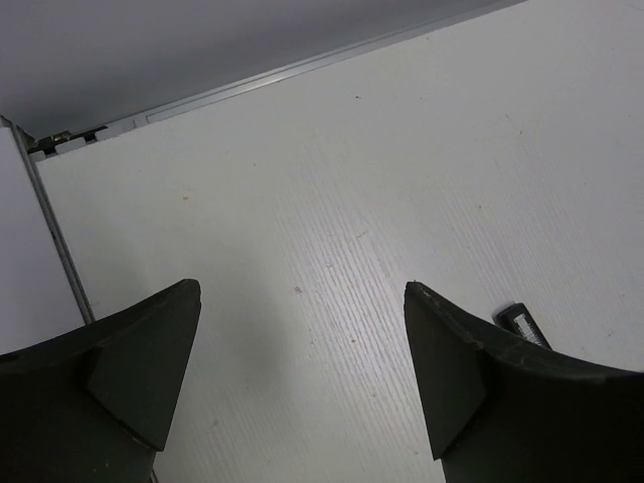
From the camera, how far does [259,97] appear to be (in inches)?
11.97

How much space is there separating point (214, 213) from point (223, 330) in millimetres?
83

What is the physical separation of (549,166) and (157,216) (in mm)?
318

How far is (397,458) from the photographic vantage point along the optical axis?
10.91 inches

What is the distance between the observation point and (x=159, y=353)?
0.369 feet

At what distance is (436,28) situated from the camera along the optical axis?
338 millimetres

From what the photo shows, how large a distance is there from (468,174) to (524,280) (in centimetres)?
9.5

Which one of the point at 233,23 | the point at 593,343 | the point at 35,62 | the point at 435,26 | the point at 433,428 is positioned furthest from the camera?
the point at 435,26

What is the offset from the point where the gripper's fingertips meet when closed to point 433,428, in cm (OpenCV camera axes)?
(3.9, 3.6, -3.7)

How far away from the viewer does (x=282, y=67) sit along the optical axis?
31.5cm

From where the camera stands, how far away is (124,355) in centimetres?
9.2

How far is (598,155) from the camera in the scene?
34.0 cm

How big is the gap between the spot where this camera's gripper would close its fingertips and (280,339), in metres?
0.140

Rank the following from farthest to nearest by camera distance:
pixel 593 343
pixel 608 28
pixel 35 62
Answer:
pixel 608 28
pixel 593 343
pixel 35 62

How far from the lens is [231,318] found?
0.276 m

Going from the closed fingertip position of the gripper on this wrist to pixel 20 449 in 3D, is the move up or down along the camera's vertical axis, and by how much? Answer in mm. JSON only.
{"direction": "down", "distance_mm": 16}

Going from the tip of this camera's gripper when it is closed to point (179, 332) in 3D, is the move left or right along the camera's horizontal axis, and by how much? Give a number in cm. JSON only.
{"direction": "left", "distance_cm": 3.9}

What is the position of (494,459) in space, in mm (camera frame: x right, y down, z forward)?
(35, 41, 75)

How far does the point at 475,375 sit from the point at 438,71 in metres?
0.310

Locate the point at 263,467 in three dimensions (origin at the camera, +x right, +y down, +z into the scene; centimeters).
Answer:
(-3.5, 15.0, 26.4)

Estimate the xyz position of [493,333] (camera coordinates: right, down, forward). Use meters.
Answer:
(0.042, 0.021, 0.093)

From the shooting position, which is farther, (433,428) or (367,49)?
(367,49)

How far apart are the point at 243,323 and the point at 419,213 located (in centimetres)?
15.7

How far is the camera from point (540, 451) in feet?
0.205

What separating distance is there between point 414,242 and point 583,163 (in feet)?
0.565

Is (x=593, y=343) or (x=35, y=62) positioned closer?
(x=35, y=62)

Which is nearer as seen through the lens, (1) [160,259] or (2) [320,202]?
(1) [160,259]
